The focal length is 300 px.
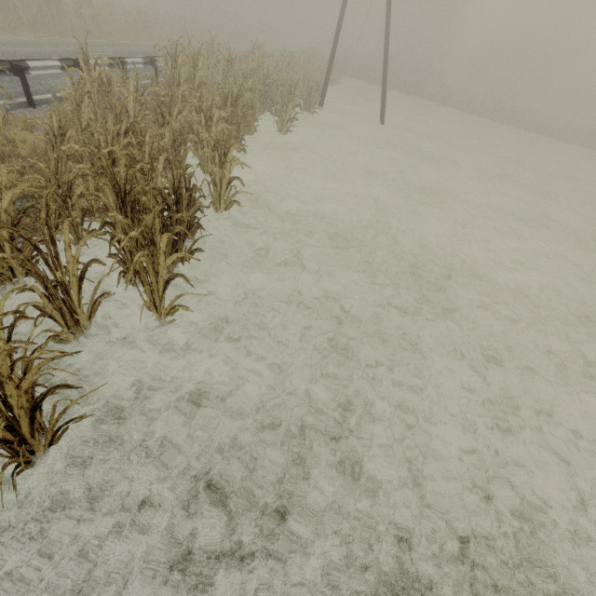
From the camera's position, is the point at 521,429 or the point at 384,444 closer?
the point at 384,444

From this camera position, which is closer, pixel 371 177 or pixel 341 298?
pixel 341 298

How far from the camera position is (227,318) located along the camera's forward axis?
4.41 metres

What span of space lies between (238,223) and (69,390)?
14.4 feet

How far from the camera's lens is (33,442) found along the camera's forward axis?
2377 mm

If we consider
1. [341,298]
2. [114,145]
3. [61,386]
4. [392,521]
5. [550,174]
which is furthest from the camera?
[550,174]

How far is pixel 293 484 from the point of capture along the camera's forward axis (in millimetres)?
2982

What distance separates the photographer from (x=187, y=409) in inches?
130

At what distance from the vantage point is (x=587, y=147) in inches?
1174

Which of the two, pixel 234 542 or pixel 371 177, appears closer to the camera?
pixel 234 542

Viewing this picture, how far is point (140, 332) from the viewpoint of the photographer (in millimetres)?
3910

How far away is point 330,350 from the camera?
14.4 ft

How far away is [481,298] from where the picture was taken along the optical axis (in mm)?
6367

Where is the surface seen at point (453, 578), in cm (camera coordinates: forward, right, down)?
(270, 141, 254)

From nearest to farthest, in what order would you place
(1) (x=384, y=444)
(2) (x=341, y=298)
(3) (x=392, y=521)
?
(3) (x=392, y=521), (1) (x=384, y=444), (2) (x=341, y=298)

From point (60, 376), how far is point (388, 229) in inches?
290

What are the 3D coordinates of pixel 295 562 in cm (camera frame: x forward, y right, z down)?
(255, -2, 226)

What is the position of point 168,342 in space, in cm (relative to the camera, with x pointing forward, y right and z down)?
(389, -170, 58)

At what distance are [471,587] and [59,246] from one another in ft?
21.9

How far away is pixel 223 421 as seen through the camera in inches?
130
